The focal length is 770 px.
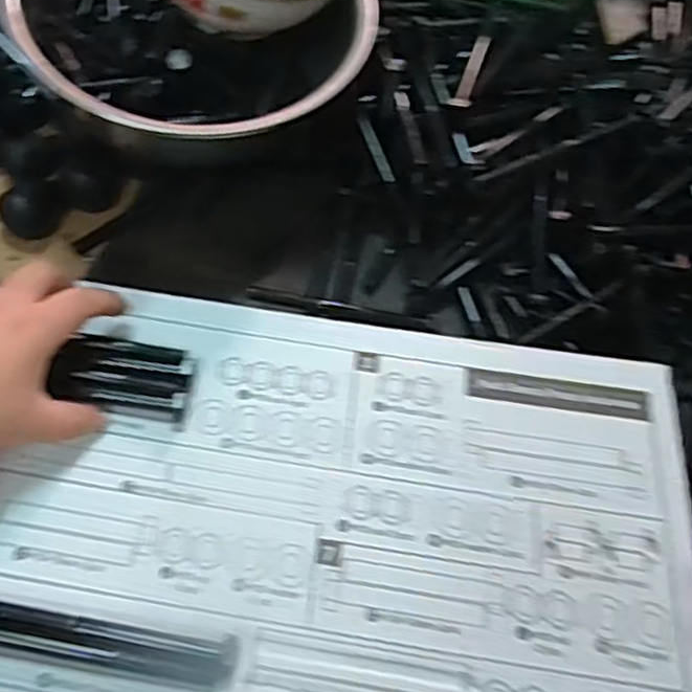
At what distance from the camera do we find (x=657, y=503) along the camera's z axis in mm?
430

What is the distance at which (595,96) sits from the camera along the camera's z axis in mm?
524

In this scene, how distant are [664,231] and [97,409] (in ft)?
1.21

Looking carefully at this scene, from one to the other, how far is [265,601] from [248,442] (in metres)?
0.08

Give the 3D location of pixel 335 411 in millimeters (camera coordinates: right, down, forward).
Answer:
(-7, 35, 429)

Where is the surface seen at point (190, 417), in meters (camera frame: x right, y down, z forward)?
(-0.085, 0.038, 0.414)

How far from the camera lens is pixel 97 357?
0.42 metres

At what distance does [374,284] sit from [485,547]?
0.18 meters

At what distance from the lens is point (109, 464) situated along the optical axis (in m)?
0.40

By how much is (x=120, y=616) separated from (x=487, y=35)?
420 mm

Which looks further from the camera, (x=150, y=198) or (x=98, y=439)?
(x=150, y=198)

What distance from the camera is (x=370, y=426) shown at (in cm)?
42.8

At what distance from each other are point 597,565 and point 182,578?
8.08 inches

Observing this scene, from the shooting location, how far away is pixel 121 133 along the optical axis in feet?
1.50

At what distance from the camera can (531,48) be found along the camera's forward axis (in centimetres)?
52.9

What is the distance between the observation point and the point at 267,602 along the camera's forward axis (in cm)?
37.8

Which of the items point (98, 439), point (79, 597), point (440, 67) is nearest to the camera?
point (79, 597)

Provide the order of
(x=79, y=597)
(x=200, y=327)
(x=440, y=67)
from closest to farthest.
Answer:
(x=79, y=597)
(x=200, y=327)
(x=440, y=67)

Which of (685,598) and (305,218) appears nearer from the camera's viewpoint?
(685,598)

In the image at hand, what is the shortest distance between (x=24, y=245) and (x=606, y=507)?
15.00 inches

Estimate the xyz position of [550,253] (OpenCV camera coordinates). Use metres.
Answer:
(0.131, -0.061, 0.518)

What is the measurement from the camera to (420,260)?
51.4 cm

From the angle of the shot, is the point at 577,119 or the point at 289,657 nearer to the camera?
the point at 289,657
